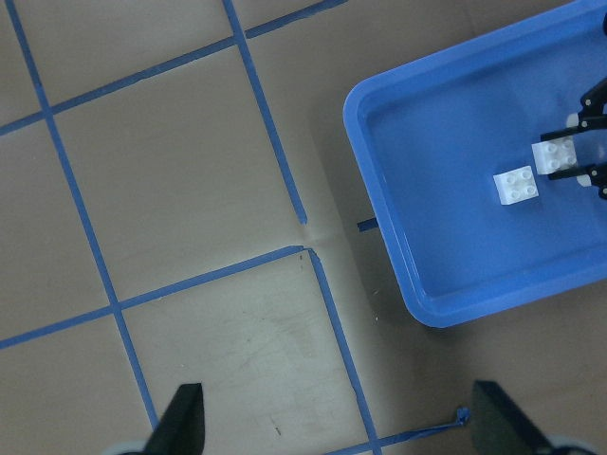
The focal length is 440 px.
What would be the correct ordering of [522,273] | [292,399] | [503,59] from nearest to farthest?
[503,59] → [522,273] → [292,399]

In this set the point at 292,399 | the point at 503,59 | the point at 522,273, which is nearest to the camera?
the point at 503,59

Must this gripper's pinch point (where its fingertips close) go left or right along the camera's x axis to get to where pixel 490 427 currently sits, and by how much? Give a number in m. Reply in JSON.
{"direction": "right", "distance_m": 0.043}

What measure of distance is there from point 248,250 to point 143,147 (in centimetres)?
17.1

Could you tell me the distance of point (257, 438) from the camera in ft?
1.688

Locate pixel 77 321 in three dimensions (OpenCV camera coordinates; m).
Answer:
(-0.276, 0.114, 0.526)

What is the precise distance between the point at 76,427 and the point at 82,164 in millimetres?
319

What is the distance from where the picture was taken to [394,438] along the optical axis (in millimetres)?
500

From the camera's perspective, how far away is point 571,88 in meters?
0.462

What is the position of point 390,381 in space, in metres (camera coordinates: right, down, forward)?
(0.094, 0.176, 0.497)

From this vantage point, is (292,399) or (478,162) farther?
(292,399)

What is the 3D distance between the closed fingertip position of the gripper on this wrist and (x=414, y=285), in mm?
338

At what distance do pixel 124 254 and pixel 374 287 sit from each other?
0.961 feet

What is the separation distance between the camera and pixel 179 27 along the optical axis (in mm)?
496

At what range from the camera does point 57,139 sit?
515 mm

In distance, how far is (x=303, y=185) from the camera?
19.46 inches

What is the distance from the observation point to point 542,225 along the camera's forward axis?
1.549 ft

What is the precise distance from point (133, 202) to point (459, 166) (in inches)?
14.63

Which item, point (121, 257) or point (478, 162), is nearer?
point (478, 162)

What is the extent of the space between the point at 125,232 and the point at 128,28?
23.4 centimetres

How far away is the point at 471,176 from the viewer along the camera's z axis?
475 mm

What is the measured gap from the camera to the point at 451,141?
0.475 metres

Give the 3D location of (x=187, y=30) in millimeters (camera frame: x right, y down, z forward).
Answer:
(-136, -222, 496)

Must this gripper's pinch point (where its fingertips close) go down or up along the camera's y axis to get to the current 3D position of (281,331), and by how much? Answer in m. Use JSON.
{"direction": "down", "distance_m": 0.062}

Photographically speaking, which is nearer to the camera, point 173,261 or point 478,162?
point 478,162

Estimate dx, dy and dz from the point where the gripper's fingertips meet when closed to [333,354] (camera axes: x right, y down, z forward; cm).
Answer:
(1.8, 8.8, 34.1)

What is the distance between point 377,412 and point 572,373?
0.217 m
